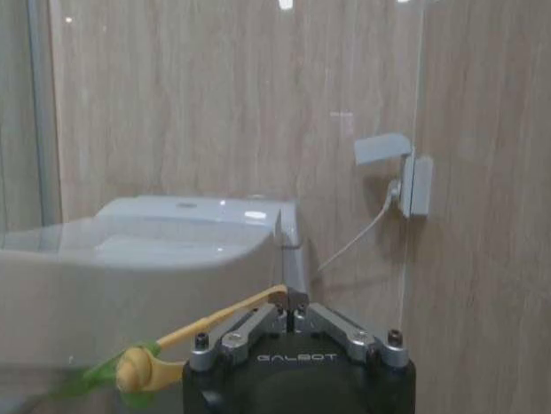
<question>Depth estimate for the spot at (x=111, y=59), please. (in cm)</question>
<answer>85.4 centimetres.</answer>
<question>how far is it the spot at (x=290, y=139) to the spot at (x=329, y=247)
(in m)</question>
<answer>0.246 metres.</answer>
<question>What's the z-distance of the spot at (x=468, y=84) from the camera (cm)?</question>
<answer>43.7 centimetres.</answer>
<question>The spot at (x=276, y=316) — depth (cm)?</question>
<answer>16.0 centimetres.</answer>
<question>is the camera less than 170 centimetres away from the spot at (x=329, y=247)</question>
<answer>Yes.</answer>
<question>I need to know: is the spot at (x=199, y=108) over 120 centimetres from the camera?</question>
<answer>No.</answer>
